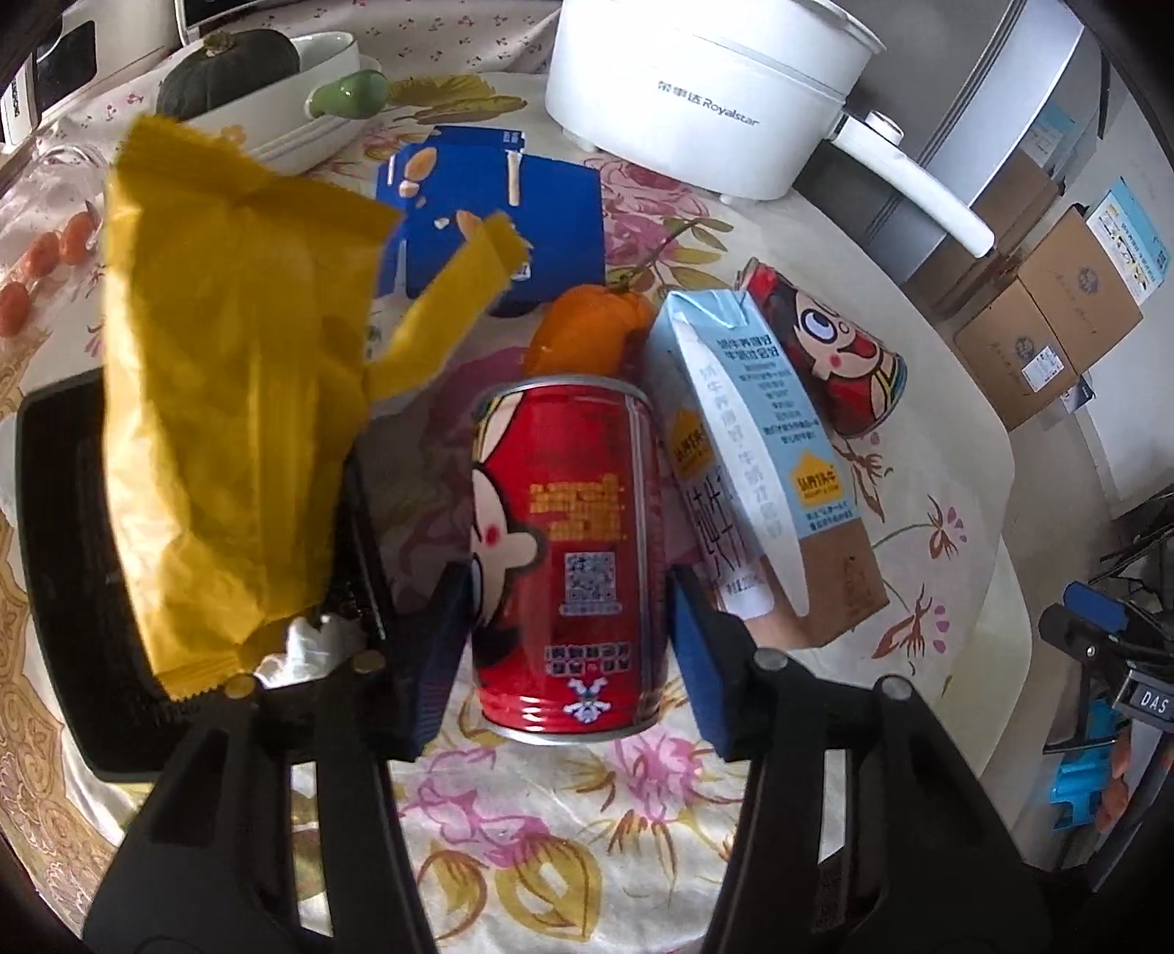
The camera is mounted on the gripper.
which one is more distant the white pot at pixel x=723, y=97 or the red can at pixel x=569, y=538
white pot
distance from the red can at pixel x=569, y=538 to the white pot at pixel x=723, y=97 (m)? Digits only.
0.262
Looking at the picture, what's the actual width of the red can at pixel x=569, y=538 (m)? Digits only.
0.046
